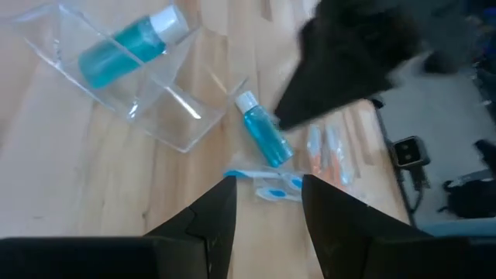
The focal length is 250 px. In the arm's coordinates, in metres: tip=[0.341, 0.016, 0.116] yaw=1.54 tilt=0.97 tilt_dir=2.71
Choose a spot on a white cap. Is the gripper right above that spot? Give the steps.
White cap: at (169, 23)
Where the gripper would land: (183, 232)
Error right in the image ~ -0.055 m
Error up in the image ~ 0.128 m
Image right, in the arm's axes = (cos(yaw), sin(yaw)) = (cos(1.54), sin(1.54)) = (0.031, 1.000)
Image up, in the arm's axes = (-sin(yaw), cos(yaw)) = (-1.000, 0.031)
Move = error right * image right + error up * image up = -0.055 * (0.031, 1.000) + 0.128 * (-1.000, 0.031) = (-0.130, -0.051) m
Goal = tip + move = (0.341, 0.016) + (-0.130, -0.051) = (0.211, -0.035) m
Length of the move = sqrt((-0.130)**2 + (-0.051)**2) = 0.140 m
Lined up (within 0.02 m)? 0.140 >= 0.02, so no
